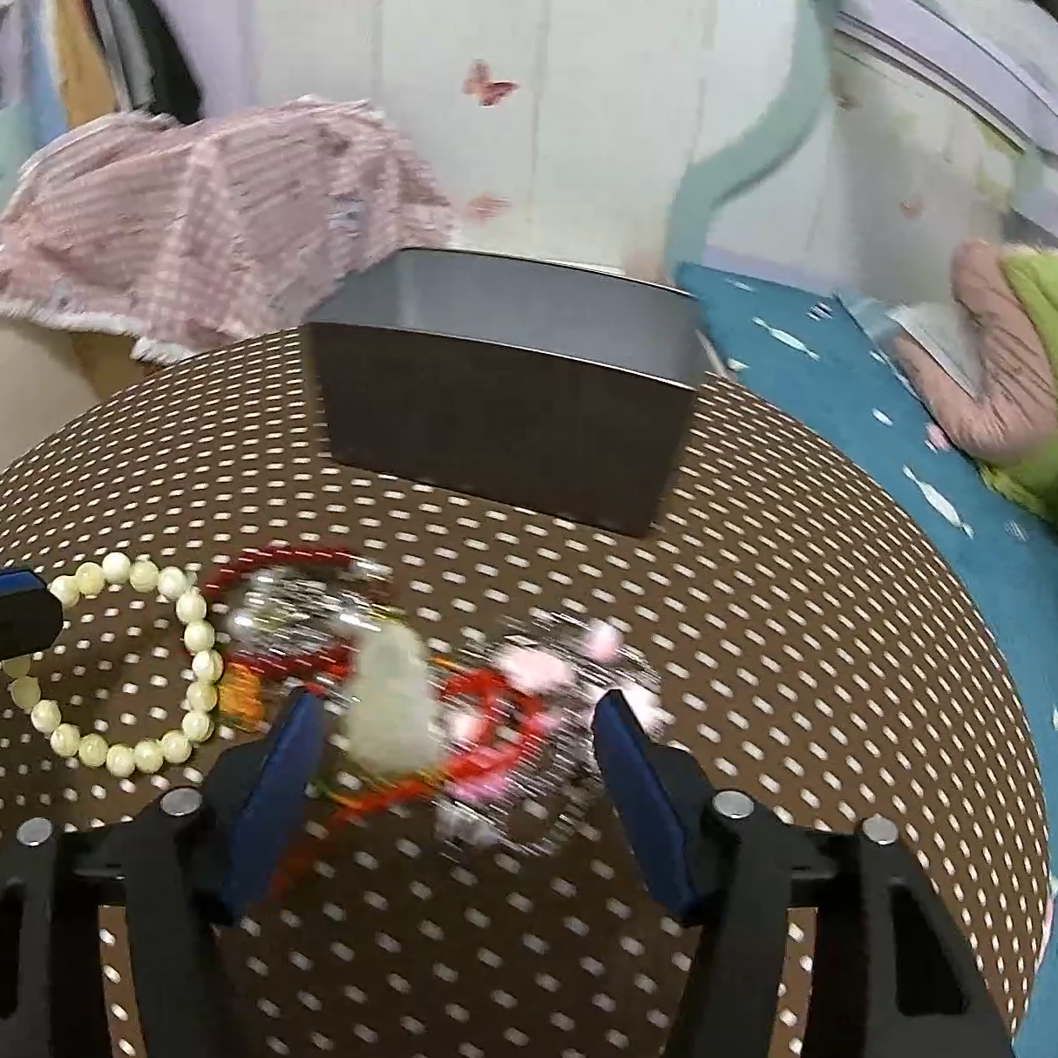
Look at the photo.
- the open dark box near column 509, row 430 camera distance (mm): 182
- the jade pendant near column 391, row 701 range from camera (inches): 5.5
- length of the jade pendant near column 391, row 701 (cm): 4.4
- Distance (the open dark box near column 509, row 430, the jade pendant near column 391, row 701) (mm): 99
